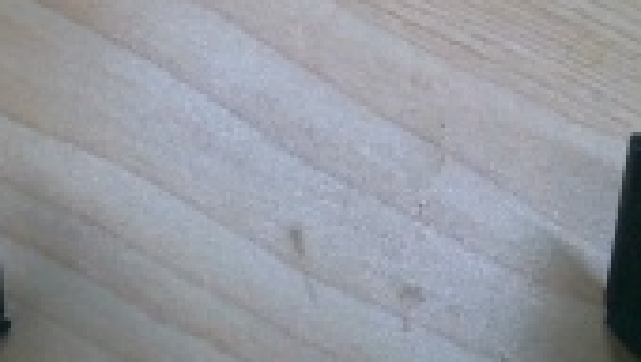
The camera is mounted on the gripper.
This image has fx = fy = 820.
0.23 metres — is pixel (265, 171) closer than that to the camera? Yep.
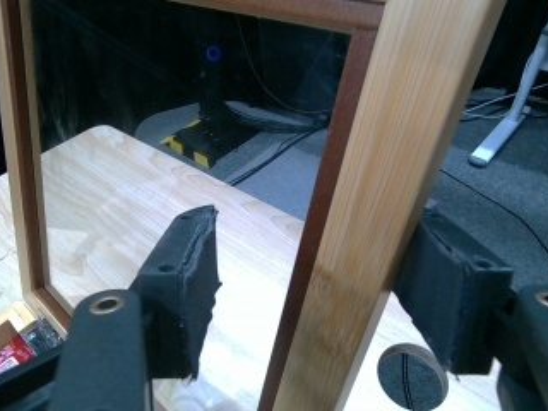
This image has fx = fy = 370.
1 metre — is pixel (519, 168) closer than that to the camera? Nope.
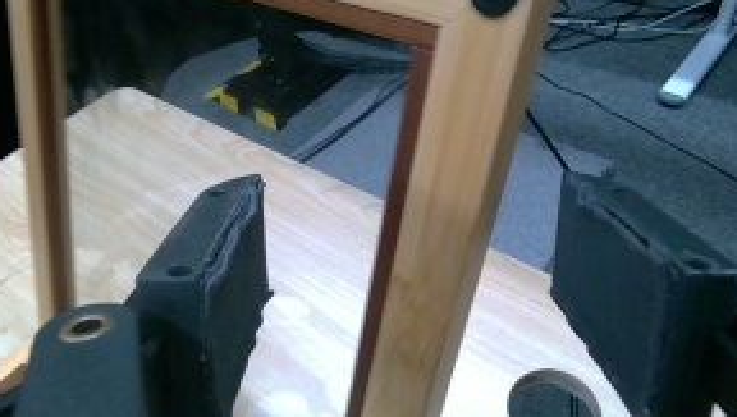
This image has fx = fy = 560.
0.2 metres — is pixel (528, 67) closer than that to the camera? Yep.
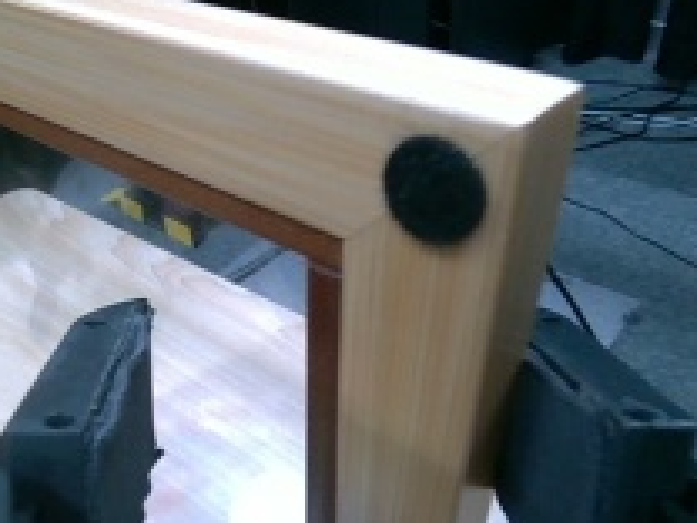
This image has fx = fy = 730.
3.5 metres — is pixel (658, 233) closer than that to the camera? Yep.
